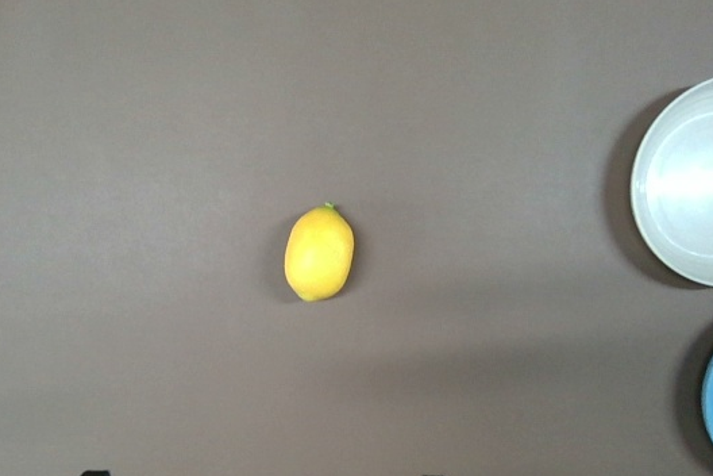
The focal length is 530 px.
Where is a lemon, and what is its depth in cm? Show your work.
Location: (318, 257)
Endpoints: (310, 300), (328, 203)
Size in the image = √((328 - 310)² + (300 - 203)²) = 99 px
Physical size ≈ 9.1 cm
Distance from the camera = focal length · physical size / size in the image = 530 · 9.1 / 99 = 48.7 cm
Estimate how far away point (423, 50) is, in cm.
50.3
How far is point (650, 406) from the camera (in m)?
0.53
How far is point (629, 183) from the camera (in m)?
0.51
